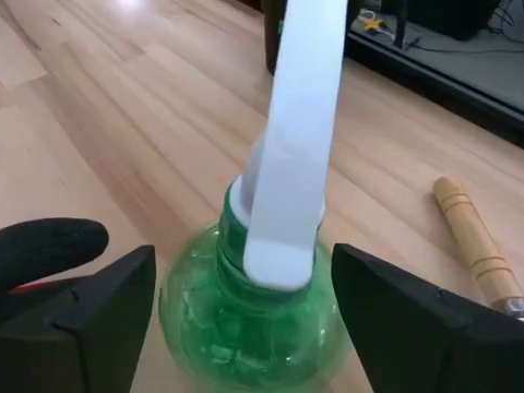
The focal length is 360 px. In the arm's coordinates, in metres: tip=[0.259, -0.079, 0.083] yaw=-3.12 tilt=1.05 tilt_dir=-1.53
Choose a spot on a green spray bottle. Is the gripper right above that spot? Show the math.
Green spray bottle: at (249, 311)
Going straight down, the gripper lands at: (247, 259)
Error right in the picture ~ 0.002 m
Error up in the picture ~ -0.005 m
Picture right, in the arm's axes = (cos(yaw), sin(yaw)) = (cos(-3.12), sin(-3.12)) = (-1.000, -0.022)
Picture up, in the arm's axes = (-sin(yaw), cos(yaw)) = (0.022, -1.000)
Move = error right * picture right + error up * picture up = 0.002 * (-1.000, -0.022) + (-0.005) * (0.022, -1.000) = (-0.002, 0.005) m
New position = tip + move = (0.259, -0.079) + (-0.002, 0.005) = (0.257, -0.074) m
Distance to move = sqrt((-0.002)**2 + 0.005**2) = 0.005 m
Lined up (within 0.02 m)? 0.005 < 0.02, so yes
